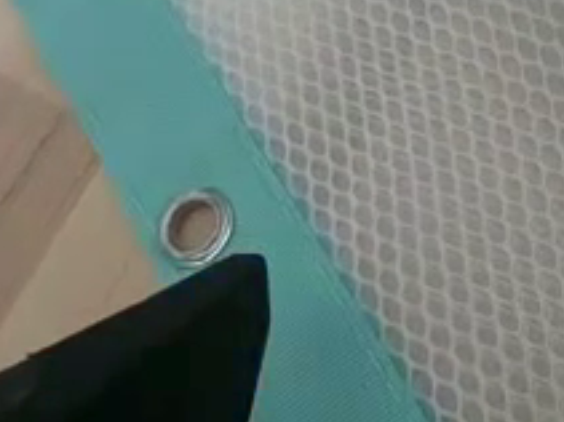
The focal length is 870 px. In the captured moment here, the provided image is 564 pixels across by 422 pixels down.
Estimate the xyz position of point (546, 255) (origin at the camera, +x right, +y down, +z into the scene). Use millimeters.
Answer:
(42, 7, 133)

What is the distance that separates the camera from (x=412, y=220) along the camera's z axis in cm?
14.4

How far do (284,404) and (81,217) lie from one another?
0.060m

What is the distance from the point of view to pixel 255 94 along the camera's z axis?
16.5 centimetres

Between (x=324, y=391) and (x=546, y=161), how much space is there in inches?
2.03

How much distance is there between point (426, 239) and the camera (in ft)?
0.467

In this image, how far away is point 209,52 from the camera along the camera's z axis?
0.172 meters

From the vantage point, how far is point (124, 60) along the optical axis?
0.589 feet

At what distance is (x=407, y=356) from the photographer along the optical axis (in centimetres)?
13.8

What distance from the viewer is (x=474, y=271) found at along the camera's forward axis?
0.451 feet

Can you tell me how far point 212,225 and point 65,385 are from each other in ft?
0.286

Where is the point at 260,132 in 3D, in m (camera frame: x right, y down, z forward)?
(-0.003, -0.015, 0.162)

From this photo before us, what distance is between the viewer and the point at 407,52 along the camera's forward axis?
0.505 feet

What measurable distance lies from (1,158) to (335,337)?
0.086 meters

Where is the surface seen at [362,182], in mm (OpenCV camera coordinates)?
(14, -5, 150)

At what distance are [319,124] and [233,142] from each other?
1.7cm

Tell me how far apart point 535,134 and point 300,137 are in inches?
1.68

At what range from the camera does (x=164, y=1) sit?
18.0cm
